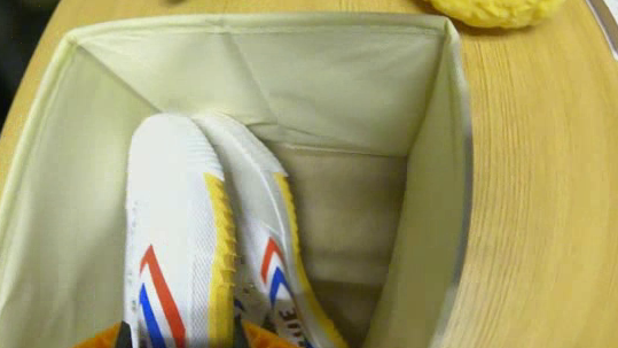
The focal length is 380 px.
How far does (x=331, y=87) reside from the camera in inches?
8.03

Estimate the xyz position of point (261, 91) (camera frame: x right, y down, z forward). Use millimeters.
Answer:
(-26, -57, 222)

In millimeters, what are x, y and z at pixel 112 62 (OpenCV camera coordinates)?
(-119, -83, 205)

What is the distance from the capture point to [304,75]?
0.195 meters

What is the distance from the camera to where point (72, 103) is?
7.56 inches

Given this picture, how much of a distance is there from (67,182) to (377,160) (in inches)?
8.96

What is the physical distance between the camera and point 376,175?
29.7 centimetres

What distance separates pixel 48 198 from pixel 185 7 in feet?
1.060

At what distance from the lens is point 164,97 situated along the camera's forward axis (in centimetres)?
24.5

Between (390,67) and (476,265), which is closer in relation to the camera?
(390,67)

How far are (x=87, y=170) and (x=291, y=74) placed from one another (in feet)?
0.483

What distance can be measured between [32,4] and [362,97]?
92.8 cm

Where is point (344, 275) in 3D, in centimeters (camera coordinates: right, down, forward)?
(3.1, 8.8, 28.6)

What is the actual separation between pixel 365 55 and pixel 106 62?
16.1cm

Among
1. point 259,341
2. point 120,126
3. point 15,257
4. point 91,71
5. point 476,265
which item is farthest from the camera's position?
point 476,265

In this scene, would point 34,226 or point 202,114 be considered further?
point 202,114

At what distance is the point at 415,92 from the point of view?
189 millimetres

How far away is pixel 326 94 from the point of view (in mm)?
214

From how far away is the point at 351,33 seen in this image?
0.498ft

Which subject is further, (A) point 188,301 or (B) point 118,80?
(B) point 118,80

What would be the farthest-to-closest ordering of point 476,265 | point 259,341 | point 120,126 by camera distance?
point 476,265
point 120,126
point 259,341

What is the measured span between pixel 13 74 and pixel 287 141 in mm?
791

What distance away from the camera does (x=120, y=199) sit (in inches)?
9.67
